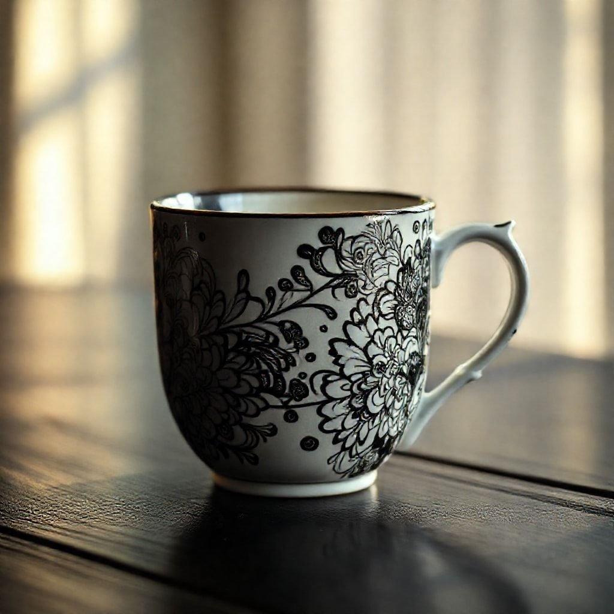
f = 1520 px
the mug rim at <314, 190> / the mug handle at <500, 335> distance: 0.084 m.
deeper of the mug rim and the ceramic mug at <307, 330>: The mug rim.
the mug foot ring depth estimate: 0.446 m.
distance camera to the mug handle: 0.459 m.
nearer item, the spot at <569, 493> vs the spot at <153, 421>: The spot at <569, 493>.
